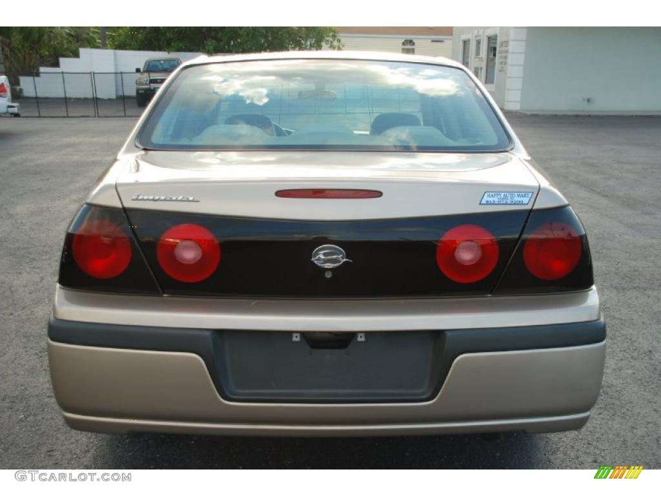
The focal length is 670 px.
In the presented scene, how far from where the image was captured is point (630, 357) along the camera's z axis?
3.60 meters

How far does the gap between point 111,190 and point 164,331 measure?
1.59 feet

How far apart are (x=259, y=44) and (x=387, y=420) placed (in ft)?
91.0

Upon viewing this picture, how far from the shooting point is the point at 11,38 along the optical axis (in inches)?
1171

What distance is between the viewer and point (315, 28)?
29328 millimetres

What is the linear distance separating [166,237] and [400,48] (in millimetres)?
43793

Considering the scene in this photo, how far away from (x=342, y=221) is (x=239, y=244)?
1.05 ft

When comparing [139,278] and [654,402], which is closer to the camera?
[139,278]

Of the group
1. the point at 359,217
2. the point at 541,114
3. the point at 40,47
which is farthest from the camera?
the point at 40,47

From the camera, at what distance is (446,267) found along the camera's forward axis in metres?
2.08

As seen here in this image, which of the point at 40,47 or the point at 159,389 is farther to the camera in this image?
the point at 40,47

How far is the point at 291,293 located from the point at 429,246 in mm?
448

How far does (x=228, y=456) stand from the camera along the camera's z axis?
8.64 ft

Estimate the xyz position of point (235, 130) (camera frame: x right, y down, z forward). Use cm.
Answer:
(-39, -48, 274)

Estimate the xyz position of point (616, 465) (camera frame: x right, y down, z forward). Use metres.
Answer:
(1.11, 0.85, 2.61)

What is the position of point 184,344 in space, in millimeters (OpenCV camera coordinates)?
(-435, 288, 2004)

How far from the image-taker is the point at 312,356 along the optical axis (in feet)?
6.73

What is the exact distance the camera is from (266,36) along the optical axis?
28078 millimetres

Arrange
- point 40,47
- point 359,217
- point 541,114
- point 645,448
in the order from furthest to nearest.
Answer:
1. point 40,47
2. point 541,114
3. point 645,448
4. point 359,217

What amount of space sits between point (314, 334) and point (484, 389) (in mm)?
543

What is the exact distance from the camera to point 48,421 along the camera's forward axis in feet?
9.52

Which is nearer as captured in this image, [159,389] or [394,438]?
[159,389]

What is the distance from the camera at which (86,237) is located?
2111 mm
